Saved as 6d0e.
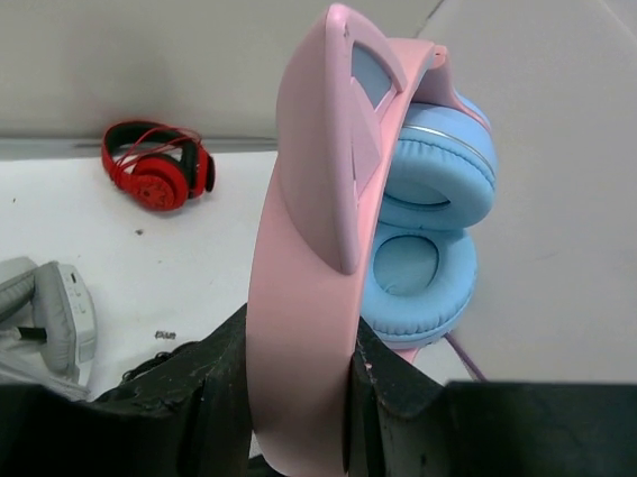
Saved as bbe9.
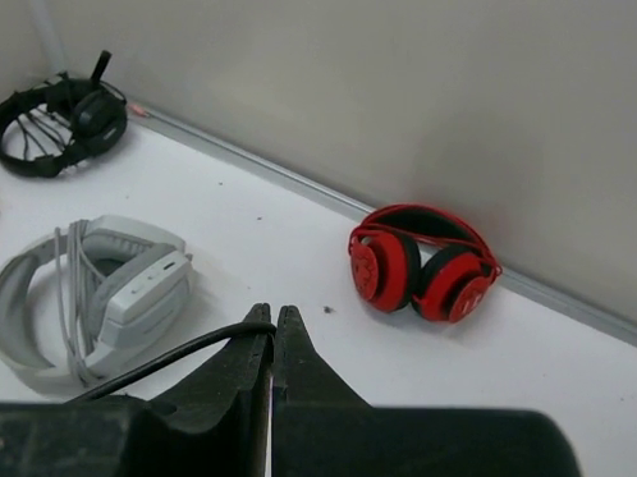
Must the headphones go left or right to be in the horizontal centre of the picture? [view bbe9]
Left.
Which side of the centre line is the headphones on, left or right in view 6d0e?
Left.
